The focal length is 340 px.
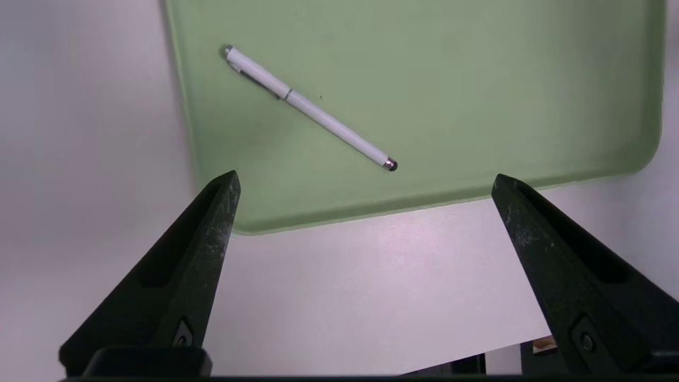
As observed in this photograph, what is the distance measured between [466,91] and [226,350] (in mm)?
262

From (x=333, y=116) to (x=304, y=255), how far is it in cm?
10.2

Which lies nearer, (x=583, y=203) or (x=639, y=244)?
(x=583, y=203)

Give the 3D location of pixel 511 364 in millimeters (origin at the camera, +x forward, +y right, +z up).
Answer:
(307, 156, -155)

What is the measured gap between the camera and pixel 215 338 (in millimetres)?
243

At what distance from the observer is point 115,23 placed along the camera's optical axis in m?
0.21

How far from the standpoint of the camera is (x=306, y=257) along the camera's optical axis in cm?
25.1

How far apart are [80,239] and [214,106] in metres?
0.12

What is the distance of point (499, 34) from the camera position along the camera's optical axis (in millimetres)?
261

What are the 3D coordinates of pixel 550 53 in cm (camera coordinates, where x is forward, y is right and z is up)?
(27.3, 17.0, 11.3)

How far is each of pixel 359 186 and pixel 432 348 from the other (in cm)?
15.3

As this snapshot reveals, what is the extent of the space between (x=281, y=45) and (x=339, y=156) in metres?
0.08

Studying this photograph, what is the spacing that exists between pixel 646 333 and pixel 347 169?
0.20 metres

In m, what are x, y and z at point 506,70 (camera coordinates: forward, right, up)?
(0.266, 0.131, 0.096)

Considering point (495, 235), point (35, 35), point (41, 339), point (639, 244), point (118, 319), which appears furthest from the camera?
point (639, 244)

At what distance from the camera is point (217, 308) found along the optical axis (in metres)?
0.24

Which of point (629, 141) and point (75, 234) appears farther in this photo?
point (629, 141)

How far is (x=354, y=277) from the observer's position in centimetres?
26.1

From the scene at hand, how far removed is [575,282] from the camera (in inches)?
3.16

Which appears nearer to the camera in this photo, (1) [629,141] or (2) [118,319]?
(2) [118,319]

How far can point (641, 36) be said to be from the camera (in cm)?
29.0

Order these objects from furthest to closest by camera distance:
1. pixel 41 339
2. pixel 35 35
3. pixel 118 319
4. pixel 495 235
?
pixel 495 235
pixel 41 339
pixel 35 35
pixel 118 319

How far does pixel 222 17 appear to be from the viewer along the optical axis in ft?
0.71
